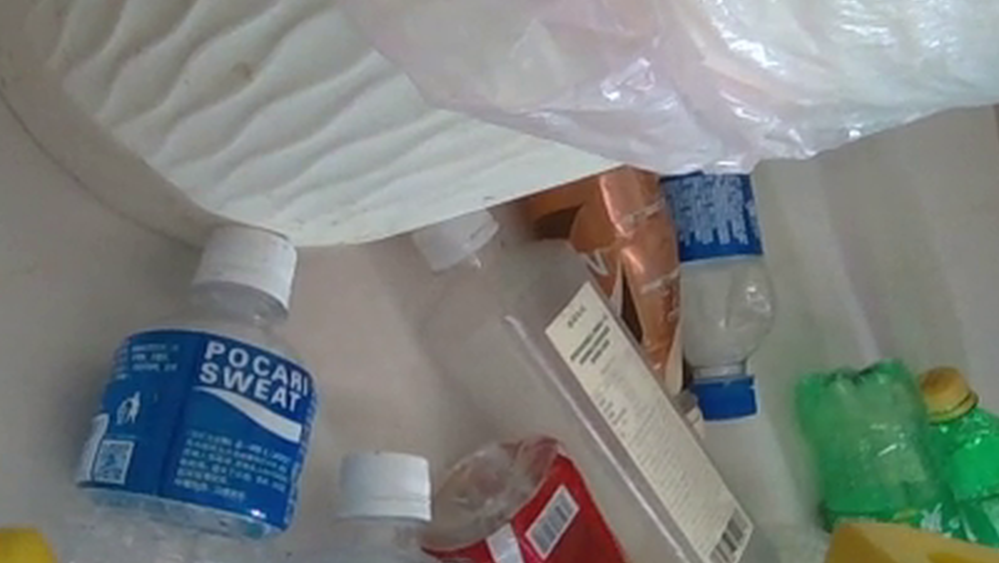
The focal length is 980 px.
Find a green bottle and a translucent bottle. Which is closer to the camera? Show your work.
Green bottle: at (860, 419), depth ≈ 49.2 cm
Translucent bottle: at (198, 449), depth ≈ 26.5 cm
Depths: 26.5 < 49.2
Closer to the camera: translucent bottle
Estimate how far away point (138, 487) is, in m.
0.260
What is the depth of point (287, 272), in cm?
31.3
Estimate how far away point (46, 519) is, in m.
0.294
